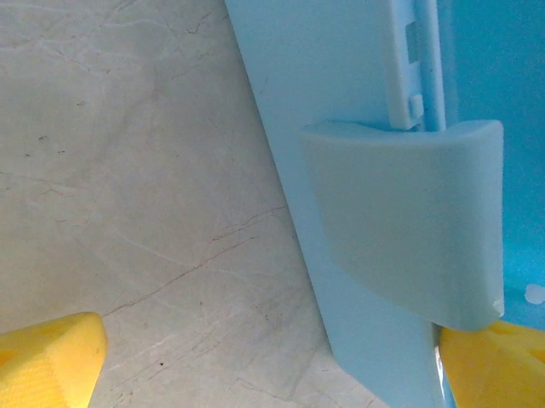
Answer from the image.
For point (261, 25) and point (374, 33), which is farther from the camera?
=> The farther one is point (261, 25).
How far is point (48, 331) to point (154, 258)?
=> My estimate is 0.040 m.
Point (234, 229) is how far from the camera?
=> The camera is 0.130 m from point (234, 229).
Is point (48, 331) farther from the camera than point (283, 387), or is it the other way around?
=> It's point (283, 387).
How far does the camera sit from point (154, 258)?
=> Its depth is about 0.114 m.
